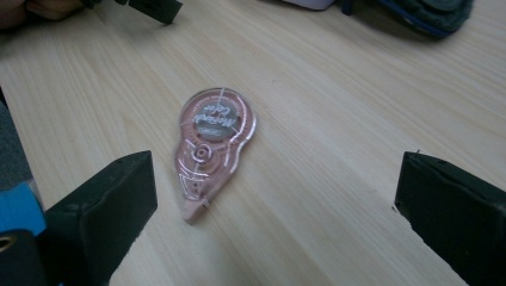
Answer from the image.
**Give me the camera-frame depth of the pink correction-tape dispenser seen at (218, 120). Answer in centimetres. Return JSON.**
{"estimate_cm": 17.6}

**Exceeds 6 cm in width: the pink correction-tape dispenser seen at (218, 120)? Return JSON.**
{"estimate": false}

